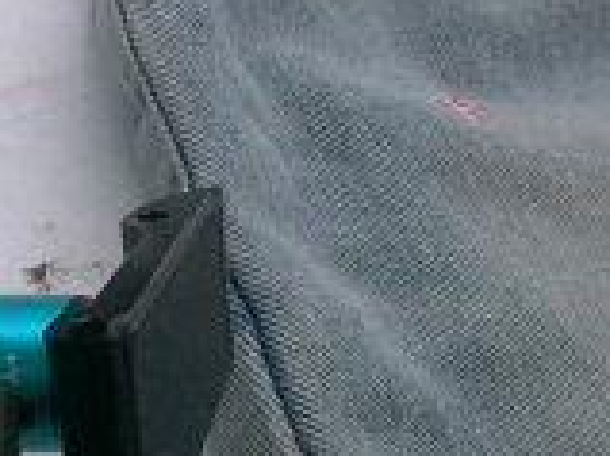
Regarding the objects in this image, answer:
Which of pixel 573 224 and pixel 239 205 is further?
pixel 573 224

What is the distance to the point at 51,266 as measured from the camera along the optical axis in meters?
0.152

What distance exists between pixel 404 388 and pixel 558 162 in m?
0.076

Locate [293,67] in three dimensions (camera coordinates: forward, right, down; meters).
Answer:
(0.180, -0.002, -0.035)

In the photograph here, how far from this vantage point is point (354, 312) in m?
0.135

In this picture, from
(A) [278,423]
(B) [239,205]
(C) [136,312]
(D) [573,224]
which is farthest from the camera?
(D) [573,224]

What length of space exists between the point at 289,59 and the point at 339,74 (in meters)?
0.011

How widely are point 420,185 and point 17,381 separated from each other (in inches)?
4.07

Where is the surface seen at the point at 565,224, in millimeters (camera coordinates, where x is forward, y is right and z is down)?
(169, 55, -1)

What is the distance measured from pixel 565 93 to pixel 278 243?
3.81 inches

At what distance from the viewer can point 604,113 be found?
19.5 centimetres

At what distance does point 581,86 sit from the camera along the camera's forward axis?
20.0cm

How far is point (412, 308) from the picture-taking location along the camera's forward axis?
147mm

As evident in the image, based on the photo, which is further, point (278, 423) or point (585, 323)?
point (585, 323)

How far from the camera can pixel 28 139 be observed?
17.2 centimetres

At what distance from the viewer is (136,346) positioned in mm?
75

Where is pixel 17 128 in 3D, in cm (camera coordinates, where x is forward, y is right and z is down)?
(17.3, -5.7, -2.0)

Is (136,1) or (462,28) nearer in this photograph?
(136,1)

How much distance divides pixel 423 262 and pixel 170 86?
0.191 ft

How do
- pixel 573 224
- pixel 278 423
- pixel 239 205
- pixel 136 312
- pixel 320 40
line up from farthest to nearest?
pixel 320 40, pixel 573 224, pixel 239 205, pixel 278 423, pixel 136 312

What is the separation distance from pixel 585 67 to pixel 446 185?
6.3cm

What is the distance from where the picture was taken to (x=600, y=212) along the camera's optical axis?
173 mm

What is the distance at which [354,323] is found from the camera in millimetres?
131
